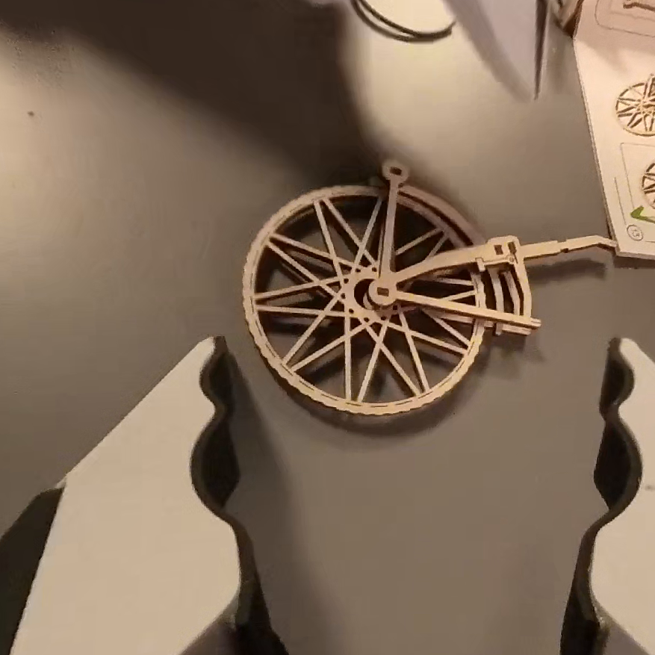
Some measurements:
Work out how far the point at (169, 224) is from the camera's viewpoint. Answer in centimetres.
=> 17.0 centimetres
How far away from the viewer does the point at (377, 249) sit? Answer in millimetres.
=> 175 millimetres
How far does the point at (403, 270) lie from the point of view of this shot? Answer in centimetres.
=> 16.4 centimetres
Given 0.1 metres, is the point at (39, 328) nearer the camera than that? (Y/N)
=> N
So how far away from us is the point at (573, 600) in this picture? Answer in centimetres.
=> 14.3 centimetres
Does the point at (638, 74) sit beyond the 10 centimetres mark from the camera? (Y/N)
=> Y
